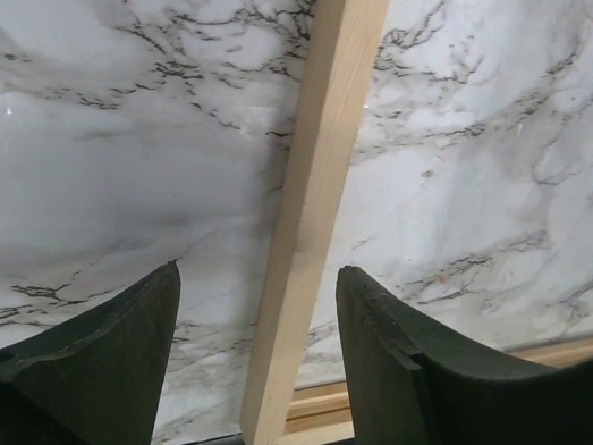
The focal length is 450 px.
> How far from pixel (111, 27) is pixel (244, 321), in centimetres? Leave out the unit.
12.8
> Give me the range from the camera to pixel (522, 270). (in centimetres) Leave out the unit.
26.4
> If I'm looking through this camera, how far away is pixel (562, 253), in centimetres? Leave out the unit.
27.2
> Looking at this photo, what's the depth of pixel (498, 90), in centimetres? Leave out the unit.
19.3
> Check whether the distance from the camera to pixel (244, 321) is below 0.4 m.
yes
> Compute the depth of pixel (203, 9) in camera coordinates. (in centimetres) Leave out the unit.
13.3
